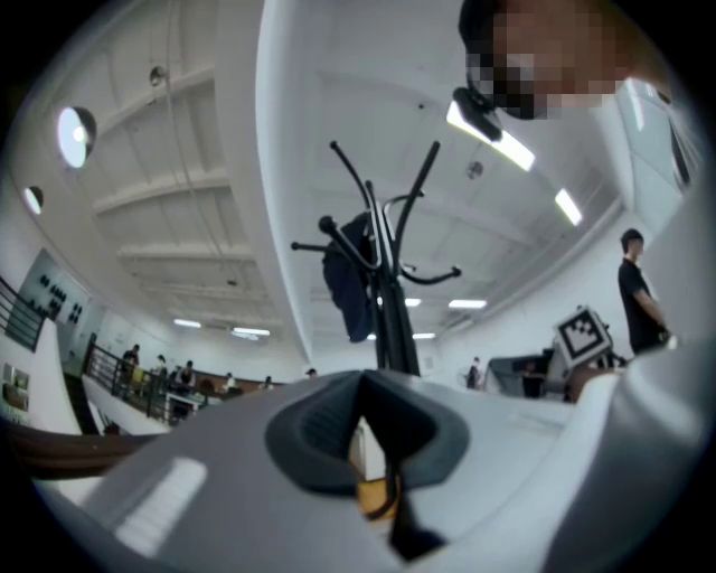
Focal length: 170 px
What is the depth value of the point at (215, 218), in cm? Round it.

About 239cm from the camera.

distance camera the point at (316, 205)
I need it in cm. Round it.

I'd say 248cm.

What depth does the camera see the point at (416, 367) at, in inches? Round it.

The camera is 7in from the point at (416, 367).

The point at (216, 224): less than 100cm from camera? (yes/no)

No.

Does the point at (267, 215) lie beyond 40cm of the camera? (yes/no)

Yes.

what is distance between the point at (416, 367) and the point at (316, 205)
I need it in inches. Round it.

I get 110in.

